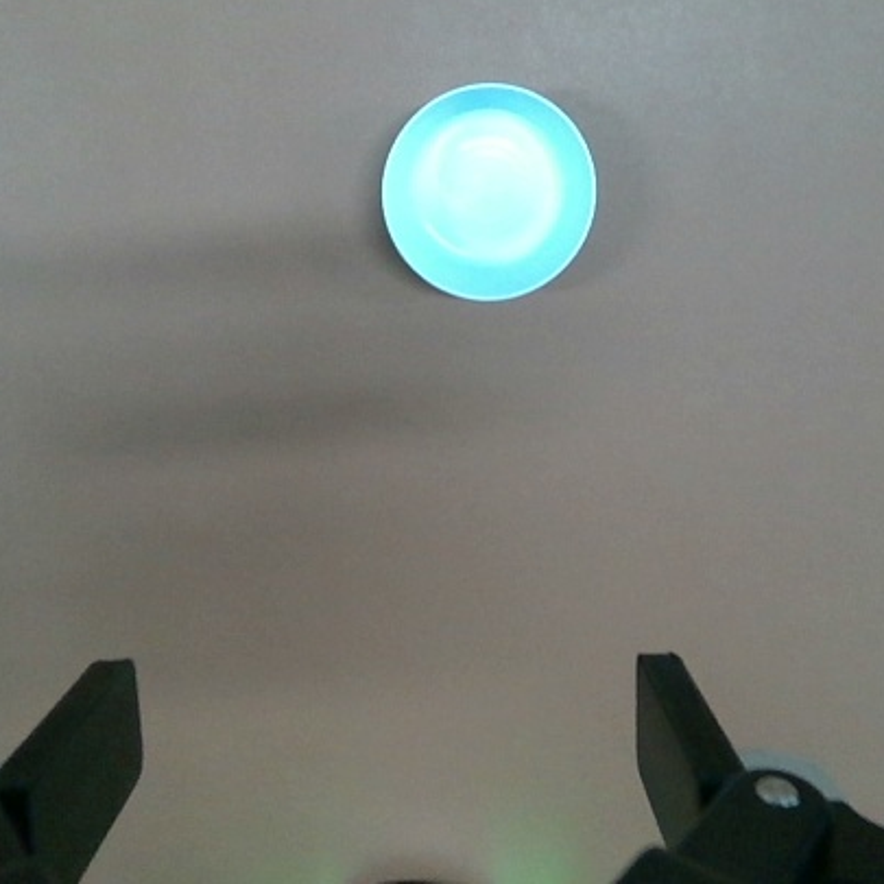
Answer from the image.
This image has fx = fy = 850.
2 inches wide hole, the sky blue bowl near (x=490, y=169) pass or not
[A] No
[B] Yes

A

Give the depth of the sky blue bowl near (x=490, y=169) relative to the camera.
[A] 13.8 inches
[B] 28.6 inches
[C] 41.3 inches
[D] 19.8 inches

D

